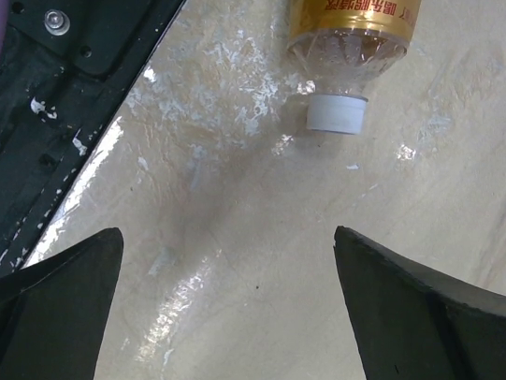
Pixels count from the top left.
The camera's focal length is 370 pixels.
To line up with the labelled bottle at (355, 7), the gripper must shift right.
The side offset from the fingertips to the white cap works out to 5 cm right.
